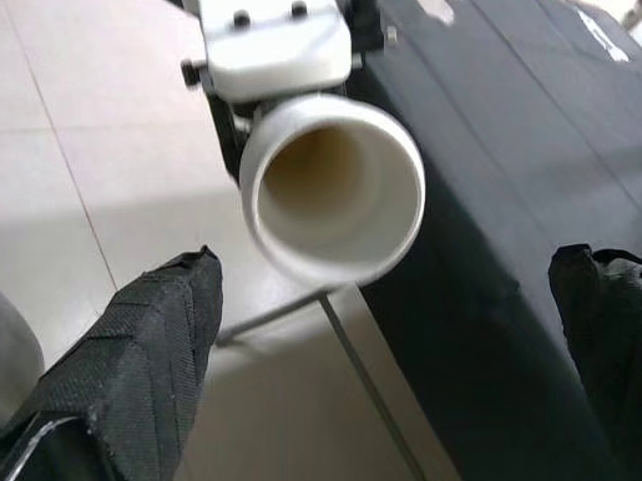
- When you look at this picture and think about how far things are from the camera, which would you say is nearer, the spot at (480, 334) or the spot at (166, 310)?
- the spot at (166, 310)
- Is the spot at (455, 449) nearer to the point the photo was taken from than the spot at (274, 15)? Yes or no?
- no
- Between the spot at (621, 228) and the spot at (136, 438), what's closest to the camera?
- the spot at (136, 438)
- From this vantage point, how far off is the spot at (11, 182) in cm?
- 92.4 cm
- distance from the spot at (136, 438) to the spot at (455, 449) in cm?
- 32.4 cm
